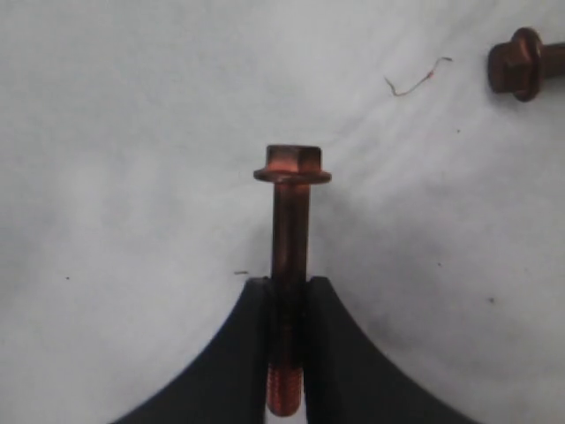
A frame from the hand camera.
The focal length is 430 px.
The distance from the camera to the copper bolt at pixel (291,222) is 10.9 centimetres.
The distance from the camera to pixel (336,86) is 13.8 centimetres.
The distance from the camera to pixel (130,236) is 15.9 centimetres.
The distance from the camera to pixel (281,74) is 14.1 centimetres.
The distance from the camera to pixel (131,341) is 16.5 centimetres.
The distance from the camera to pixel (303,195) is 10.8 centimetres.
